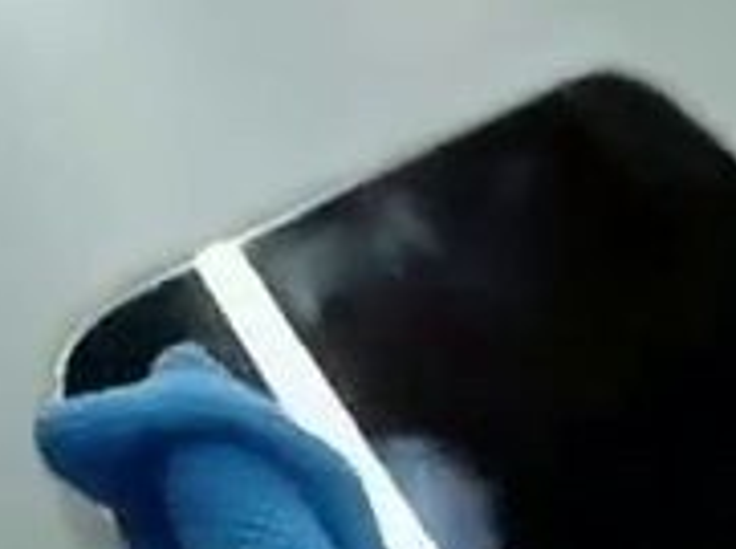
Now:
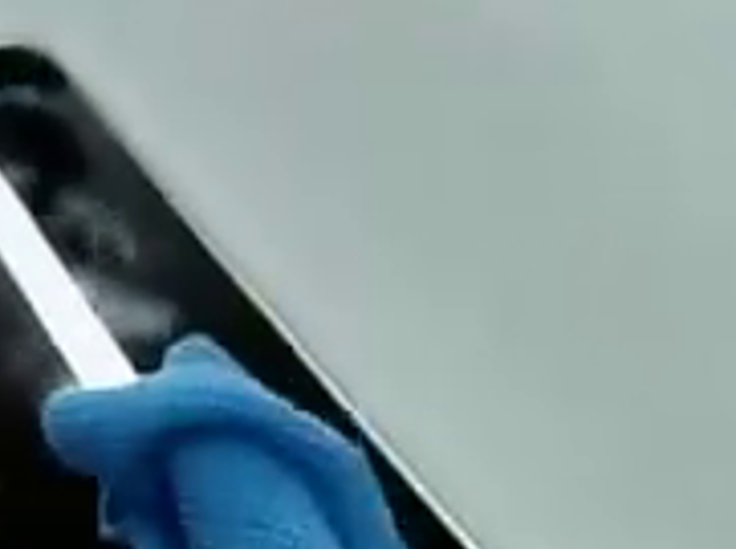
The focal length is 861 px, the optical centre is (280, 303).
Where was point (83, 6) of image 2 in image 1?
[637, 24]
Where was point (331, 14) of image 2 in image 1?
out of view
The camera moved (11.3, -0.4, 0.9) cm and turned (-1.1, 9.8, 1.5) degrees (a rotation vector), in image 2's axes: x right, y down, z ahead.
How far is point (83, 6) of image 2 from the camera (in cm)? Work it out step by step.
Match in image 1: (637, 24)
Lens distortion: too large to triangulate
Depth ≈ 22.1 cm
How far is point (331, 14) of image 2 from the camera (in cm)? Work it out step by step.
Match in image 1: out of view, so can't triangulate
Depth ≈ 22.1 cm
